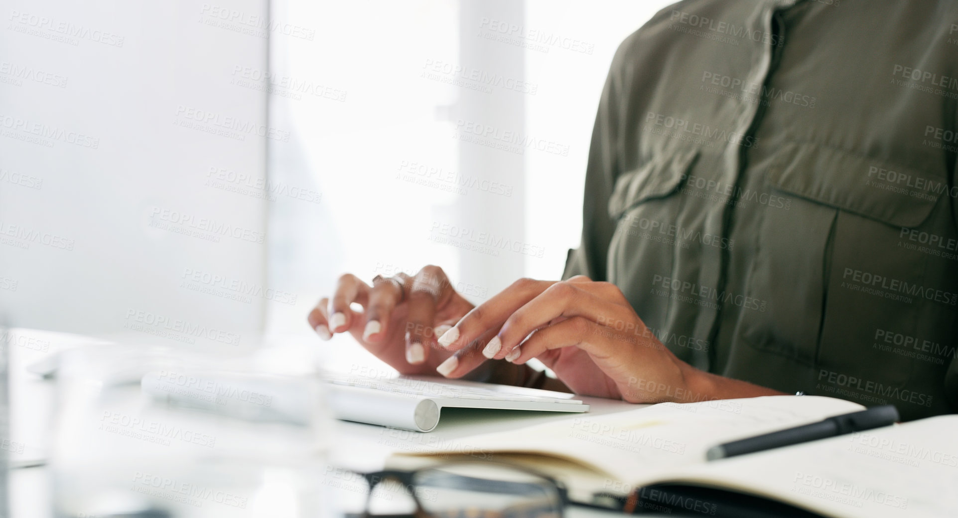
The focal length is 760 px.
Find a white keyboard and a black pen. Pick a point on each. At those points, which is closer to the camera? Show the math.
White keyboard: at (431, 400), depth ≈ 37.6 cm
Black pen: at (808, 431), depth ≈ 33.3 cm
Comparison: 33.3 < 37.6
Answer: black pen
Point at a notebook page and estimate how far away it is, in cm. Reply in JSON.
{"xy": [650, 434], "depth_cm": 33.4}
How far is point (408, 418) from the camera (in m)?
0.371
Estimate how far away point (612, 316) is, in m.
0.534
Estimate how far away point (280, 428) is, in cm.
25.5
